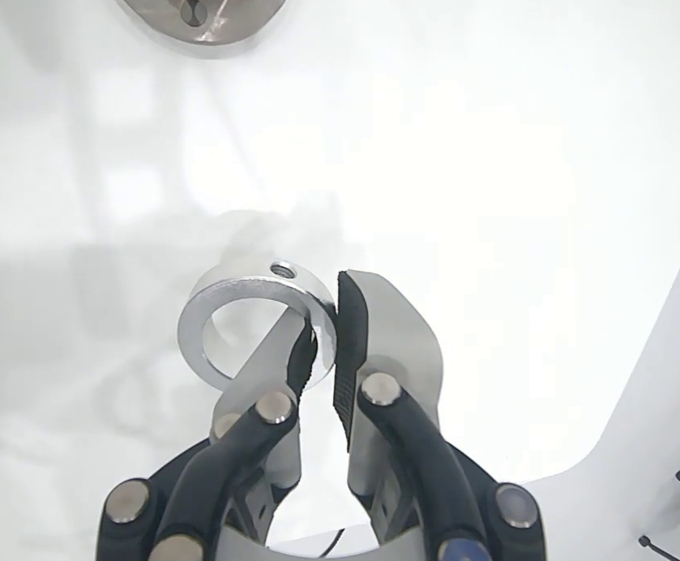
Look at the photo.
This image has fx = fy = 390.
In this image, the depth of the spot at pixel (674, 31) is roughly sixteen centimetres.
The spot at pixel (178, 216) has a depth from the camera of fourteen centimetres.
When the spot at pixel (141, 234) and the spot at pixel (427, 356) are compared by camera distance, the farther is the spot at pixel (141, 234).
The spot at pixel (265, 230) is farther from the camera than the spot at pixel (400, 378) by six centimetres.
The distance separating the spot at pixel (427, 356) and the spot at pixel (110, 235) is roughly eleven centimetres.
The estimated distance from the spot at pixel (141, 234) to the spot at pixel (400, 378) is ten centimetres.
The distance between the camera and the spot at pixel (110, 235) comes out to fourteen centimetres.
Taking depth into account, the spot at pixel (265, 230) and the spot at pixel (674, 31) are twenty centimetres apart.
